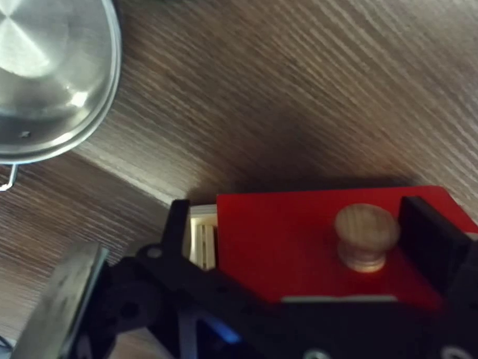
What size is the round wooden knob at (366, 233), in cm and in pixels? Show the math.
True span ≈ 2.5 cm
Endpoints: (366, 204), (366, 271)
Span in pixels = 271 - 204 = 67 px
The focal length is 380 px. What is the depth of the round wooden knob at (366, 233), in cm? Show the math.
Distance from the camera = focal length × true span / span in pixels = 380 × 2.5 / 67 = 14.2 cm
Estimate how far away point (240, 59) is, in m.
0.169
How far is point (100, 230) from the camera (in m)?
0.220
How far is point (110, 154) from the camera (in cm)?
19.3
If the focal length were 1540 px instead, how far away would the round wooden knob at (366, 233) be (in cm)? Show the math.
Distance from the camera = focal length × true span / span in pixels = 1540 × 2.5 / 67 = 57.5 cm
